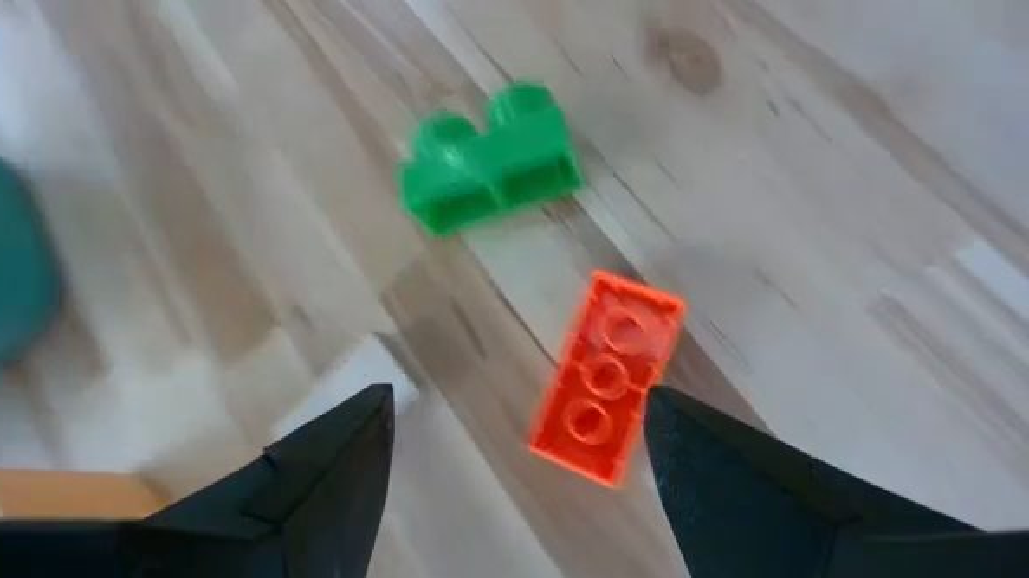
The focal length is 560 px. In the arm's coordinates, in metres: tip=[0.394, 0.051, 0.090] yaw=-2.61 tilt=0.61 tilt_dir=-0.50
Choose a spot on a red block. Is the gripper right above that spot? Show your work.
Red block: pixel (605, 376)
Going straight down, the gripper lands at: (592, 412)
Error right in the picture ≈ 0.004 m
Error up in the picture ≈ 0.011 m
Picture right, in the arm's axes = (cos(yaw), sin(yaw)) = (cos(-2.61), sin(-2.61)) = (-0.862, -0.507)
Picture up, in the arm's axes = (-sin(yaw), cos(yaw)) = (0.507, -0.862)
Move = error right * picture right + error up * picture up = 0.004 * (-0.862, -0.507) + 0.011 * (0.507, -0.862) = (0.002, -0.012) m
Target = tip + move = (0.394, 0.051) + (0.002, -0.012) = (0.396, 0.039) m
Distance to move = sqrt(0.002^2 + (-0.012)^2) = 0.012 m
Lined up (within 0.02 m)? 0.012 < 0.02, so yes
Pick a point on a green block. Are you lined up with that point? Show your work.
Green block: pixel (489, 158)
Going straight down, the gripper lands at: (592, 412)
Error right in the picture ≈ -0.031 m
Error up in the picture ≈ 0.088 m
Picture right, in the arm's axes = (cos(yaw), sin(yaw)) = (cos(-2.61), sin(-2.61)) = (-0.862, -0.507)
Picture up, in the arm's axes = (-sin(yaw), cos(yaw)) = (0.507, -0.862)
Move = error right * picture right + error up * picture up = -0.031 * (-0.862, -0.507) + 0.088 * (0.507, -0.862) = (0.071, -0.060) m
Target = tip + move = (0.394, 0.051) + (0.071, -0.060) = (0.465, -0.009) m
Distance to move = sqrt(0.071^2 + (-0.060)^2) = 0.093 m
Lined up (within 0.02 m)? 0.093 >= 0.02, so no
